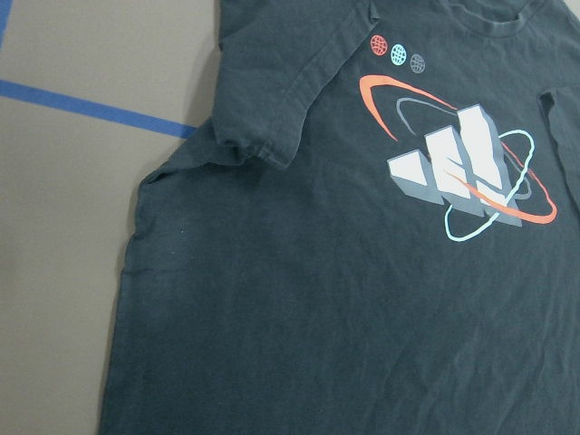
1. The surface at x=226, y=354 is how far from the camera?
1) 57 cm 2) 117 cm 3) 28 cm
3) 28 cm
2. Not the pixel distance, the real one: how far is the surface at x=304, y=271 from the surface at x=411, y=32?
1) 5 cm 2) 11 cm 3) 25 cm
3) 25 cm
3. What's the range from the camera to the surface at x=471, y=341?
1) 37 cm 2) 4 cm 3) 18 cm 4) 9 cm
1) 37 cm
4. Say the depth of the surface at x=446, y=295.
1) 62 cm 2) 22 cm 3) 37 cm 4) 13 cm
3) 37 cm
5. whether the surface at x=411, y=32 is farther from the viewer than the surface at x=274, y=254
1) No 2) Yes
2) Yes
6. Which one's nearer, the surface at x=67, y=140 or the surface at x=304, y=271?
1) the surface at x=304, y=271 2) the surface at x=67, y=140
2) the surface at x=67, y=140
